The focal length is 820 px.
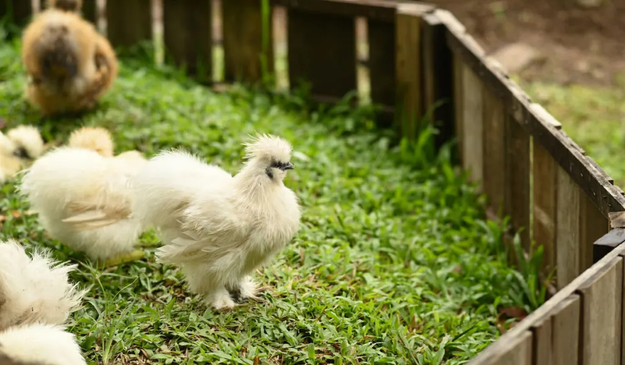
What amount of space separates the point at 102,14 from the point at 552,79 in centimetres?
489

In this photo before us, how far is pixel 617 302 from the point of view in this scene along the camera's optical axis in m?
3.34

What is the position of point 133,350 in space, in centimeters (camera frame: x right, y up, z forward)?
(-81, -76, 372)

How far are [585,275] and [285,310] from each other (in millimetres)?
1523

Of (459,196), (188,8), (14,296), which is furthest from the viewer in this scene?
(188,8)

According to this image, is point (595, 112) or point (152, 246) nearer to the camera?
point (152, 246)

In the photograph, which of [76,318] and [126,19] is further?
[126,19]

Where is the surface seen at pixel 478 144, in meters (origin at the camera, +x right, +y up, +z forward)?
(1.25, 0.29, 6.21)

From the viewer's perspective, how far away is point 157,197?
3947mm

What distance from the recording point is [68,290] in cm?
396

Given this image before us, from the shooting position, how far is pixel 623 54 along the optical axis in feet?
32.0

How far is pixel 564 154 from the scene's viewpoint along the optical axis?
4.42 m

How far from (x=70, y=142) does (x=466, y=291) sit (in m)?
2.55

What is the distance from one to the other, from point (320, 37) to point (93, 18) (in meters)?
2.39

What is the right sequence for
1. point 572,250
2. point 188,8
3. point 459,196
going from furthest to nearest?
point 188,8 > point 459,196 > point 572,250

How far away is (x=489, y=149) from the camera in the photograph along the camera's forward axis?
5.94m

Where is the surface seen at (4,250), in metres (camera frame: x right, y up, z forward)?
(-1.33, -0.29, 3.54)

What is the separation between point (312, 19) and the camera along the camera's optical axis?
24.5 ft

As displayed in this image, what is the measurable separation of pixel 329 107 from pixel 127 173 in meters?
3.41

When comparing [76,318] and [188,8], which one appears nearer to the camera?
[76,318]

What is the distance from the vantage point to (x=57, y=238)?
4.49 metres

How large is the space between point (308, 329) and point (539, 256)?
1.74m

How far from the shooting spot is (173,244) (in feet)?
12.9
